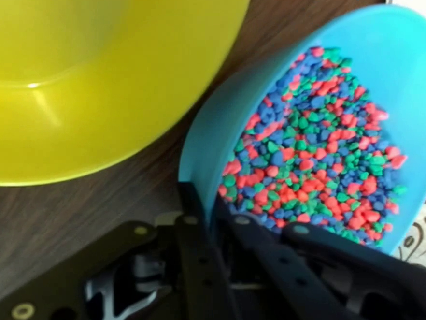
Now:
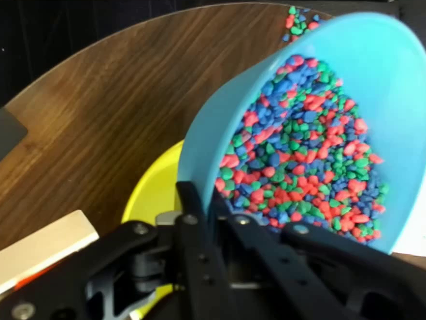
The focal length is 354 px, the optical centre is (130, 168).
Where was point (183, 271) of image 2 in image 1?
on the gripper
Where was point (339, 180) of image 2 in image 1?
moved
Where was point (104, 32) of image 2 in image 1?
out of view
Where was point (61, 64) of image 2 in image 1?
out of view
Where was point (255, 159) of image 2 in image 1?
moved
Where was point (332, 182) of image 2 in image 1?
moved
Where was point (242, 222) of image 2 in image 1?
on the gripper
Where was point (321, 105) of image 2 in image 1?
moved
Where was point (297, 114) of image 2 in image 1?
moved
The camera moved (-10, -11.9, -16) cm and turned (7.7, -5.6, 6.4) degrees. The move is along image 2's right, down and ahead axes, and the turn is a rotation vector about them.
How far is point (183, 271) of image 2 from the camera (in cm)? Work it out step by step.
In image 1: it moves with the camera, so can't triangulate
Estimated depth ≈ 9.3 cm
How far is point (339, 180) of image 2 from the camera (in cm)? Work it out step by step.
In image 1: it moved, so can't triangulate
Estimated depth ≈ 21.8 cm
